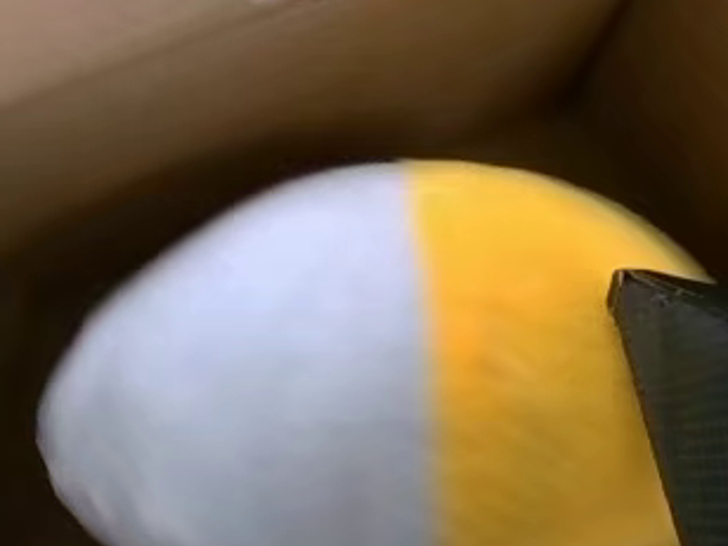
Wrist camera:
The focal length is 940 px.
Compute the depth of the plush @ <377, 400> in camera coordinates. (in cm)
10.6 centimeters

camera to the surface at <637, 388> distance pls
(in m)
0.098 meters

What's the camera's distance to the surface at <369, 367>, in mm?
107 millimeters

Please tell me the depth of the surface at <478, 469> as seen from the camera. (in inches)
4.1 inches

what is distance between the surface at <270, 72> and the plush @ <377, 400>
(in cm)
5.9 centimeters

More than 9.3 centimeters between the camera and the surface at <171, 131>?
Yes

